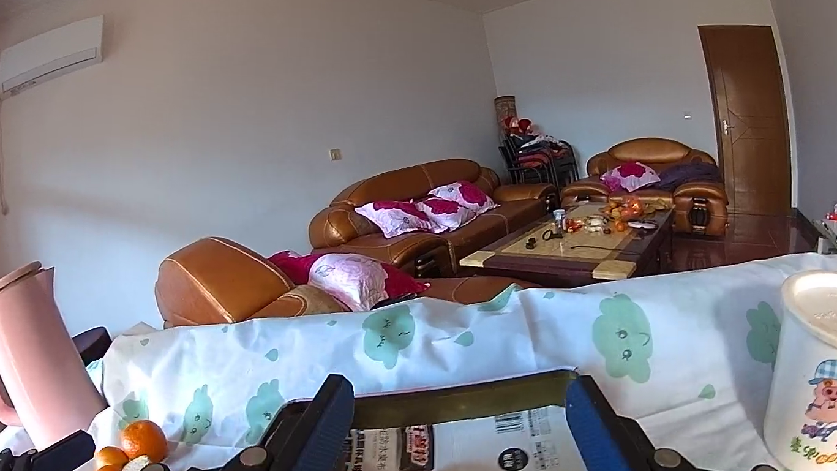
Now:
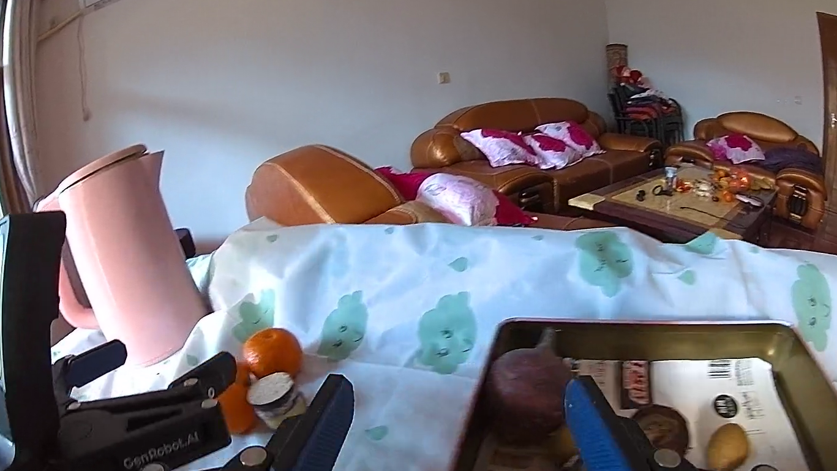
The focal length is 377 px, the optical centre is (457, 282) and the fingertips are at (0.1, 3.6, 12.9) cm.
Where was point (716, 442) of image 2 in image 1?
out of view
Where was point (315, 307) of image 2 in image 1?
[177, 400]
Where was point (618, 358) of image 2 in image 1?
[402, 425]
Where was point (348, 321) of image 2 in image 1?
[200, 411]
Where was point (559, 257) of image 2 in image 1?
[348, 338]
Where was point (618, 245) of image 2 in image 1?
[405, 318]
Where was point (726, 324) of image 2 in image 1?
[495, 381]
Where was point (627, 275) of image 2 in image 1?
[406, 347]
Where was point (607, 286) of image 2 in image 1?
[387, 360]
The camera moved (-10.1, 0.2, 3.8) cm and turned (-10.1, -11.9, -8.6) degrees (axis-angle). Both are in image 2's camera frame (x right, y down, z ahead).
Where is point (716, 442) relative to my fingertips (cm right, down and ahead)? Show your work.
Same point in image 1: out of view, so can't triangulate
Estimated depth ≈ 14.5 cm
Right of the camera ≈ 13.1 cm
Down from the camera ≈ 8.1 cm
From the fingertips = (right, down, depth) - fingertips = (13.1, 8.1, 14.5) - (0.1, 3.6, 12.9) = (13.0, 4.5, 1.6) cm
Between the fingers? no
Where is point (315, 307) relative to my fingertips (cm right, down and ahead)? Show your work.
Same point in image 1: (177, 400)
Lens distortion: too large to triangulate
Estimated depth ≈ 31.7 cm
Right of the camera ≈ -12.6 cm
Down from the camera ≈ 2.2 cm
From the fingertips = (right, down, depth) - fingertips = (-12.6, 2.2, 31.7) - (0.1, 3.6, 12.9) = (-12.7, -1.4, 18.8) cm
Between the fingers? no
